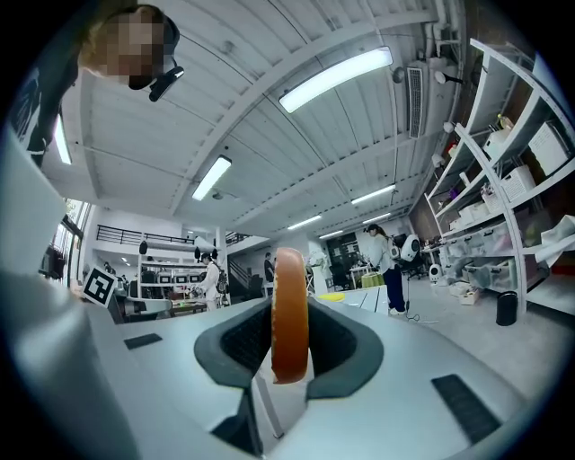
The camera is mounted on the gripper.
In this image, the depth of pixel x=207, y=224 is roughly 12.0 ft.
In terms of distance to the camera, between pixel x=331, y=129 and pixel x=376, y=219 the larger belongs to pixel x=376, y=219.
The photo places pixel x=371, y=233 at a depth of 6.4 ft.
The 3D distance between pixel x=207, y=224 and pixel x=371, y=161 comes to 15.1 ft.
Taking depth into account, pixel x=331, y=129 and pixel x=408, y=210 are 17.2 ft apart.
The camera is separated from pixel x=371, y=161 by 8.2 ft.
